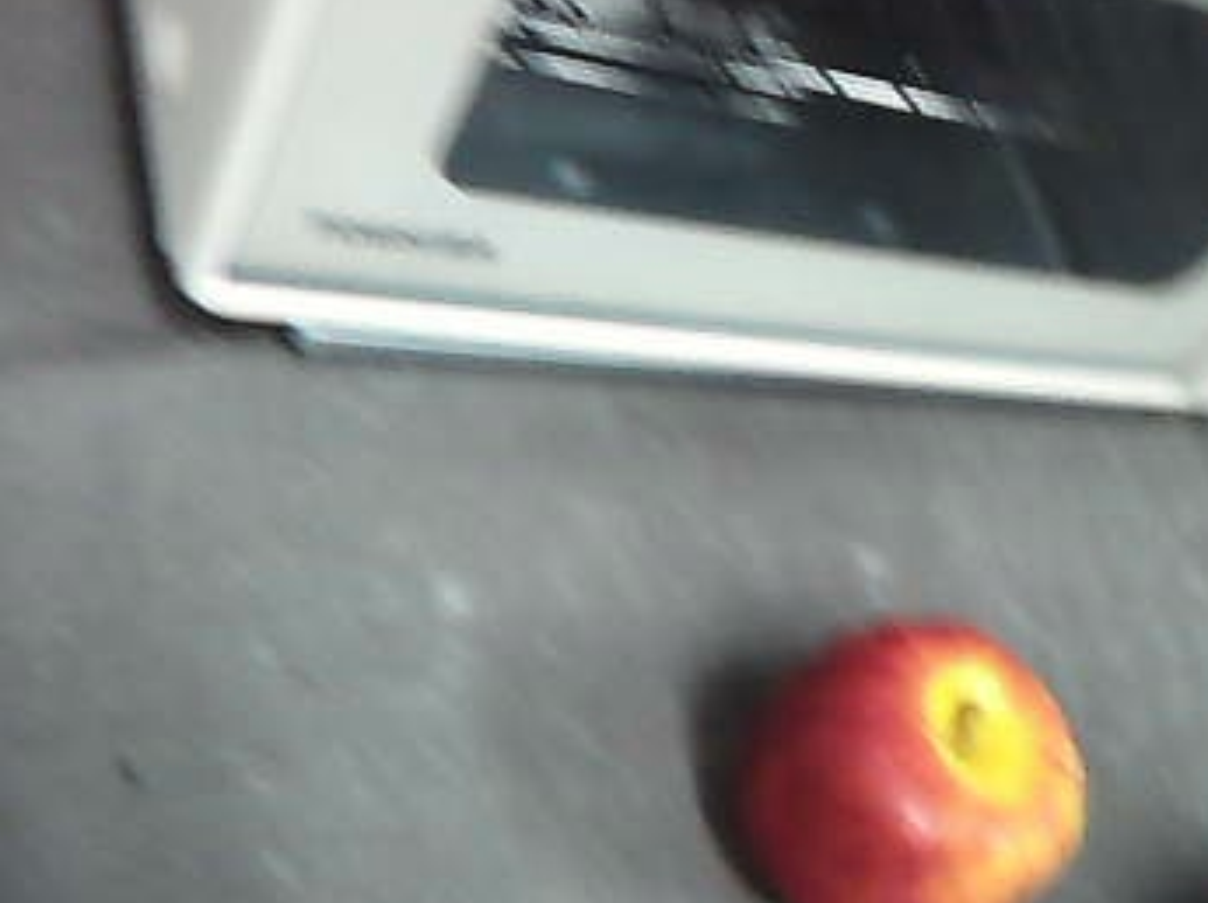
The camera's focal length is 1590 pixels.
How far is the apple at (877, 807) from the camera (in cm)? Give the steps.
Physical span ≈ 7.8 cm
Edges: (768, 887), (1046, 685)
Apparent span = √((1046 - 768)² + (887 - 685)²) = 344 px
Depth = focal length · physical span / apparent span = 1590 · 7.8 / 344 = 36.1 cm
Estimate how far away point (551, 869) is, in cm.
34.9
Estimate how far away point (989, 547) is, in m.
0.471
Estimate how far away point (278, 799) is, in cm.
32.8
